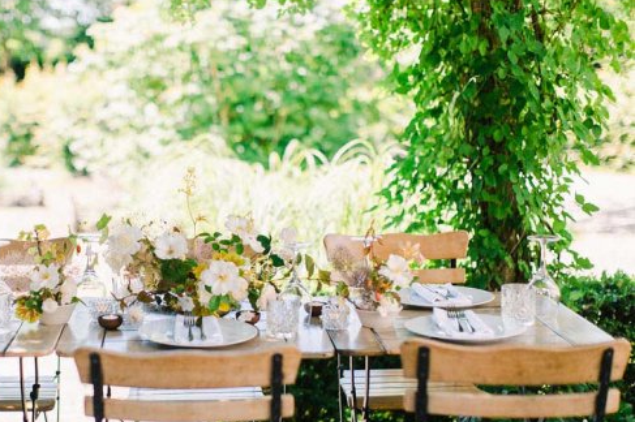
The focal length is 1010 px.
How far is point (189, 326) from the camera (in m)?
3.248
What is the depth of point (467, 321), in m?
3.219
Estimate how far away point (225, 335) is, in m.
3.212
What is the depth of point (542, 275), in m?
3.324
